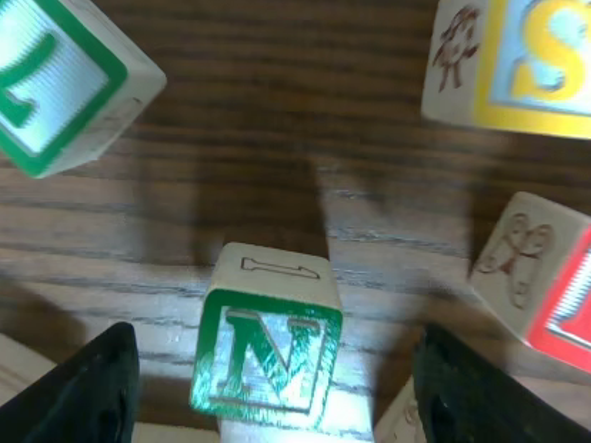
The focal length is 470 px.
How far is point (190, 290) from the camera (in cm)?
12.9
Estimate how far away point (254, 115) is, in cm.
11.9
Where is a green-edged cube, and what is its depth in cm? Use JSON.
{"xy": [270, 329], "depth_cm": 9.7}
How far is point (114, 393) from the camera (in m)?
0.082
